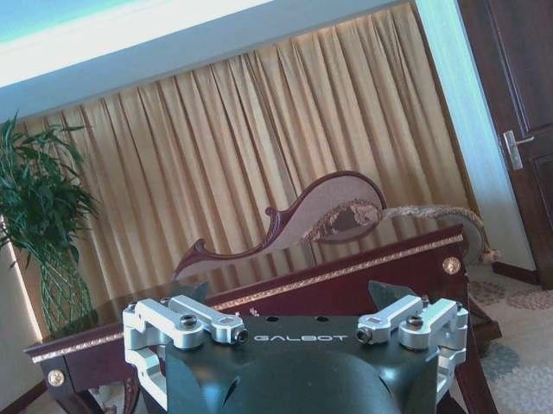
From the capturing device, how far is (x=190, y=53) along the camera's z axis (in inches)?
102.17

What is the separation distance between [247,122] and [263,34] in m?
0.705

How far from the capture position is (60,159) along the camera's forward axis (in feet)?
9.763

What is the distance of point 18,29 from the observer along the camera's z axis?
2.093m

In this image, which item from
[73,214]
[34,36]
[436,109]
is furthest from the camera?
[436,109]

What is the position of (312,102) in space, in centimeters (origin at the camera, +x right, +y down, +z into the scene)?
(35.2, -94.9, 299.5)

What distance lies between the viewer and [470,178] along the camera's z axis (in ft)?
8.236

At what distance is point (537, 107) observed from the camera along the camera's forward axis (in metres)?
1.967

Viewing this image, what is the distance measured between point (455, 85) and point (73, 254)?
305.9 centimetres

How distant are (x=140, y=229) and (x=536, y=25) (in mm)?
3182

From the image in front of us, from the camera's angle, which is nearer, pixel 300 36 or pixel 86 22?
pixel 86 22

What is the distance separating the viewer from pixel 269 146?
9.668 ft

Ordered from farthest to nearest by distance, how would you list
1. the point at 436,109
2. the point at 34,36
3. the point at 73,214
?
the point at 436,109, the point at 73,214, the point at 34,36

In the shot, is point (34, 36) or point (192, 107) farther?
point (192, 107)

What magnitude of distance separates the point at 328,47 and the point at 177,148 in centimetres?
162.2

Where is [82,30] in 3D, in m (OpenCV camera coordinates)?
(-1.241, -1.168, 2.187)

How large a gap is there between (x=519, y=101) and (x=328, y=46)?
1.611 m

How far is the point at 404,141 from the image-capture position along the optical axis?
115.37 inches

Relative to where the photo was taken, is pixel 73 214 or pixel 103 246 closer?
pixel 73 214

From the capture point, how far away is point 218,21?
225.2 cm

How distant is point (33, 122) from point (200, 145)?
154.4 cm

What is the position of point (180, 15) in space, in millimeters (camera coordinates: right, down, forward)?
(-602, -1261, 2185)

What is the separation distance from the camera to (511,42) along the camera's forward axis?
197.8 cm
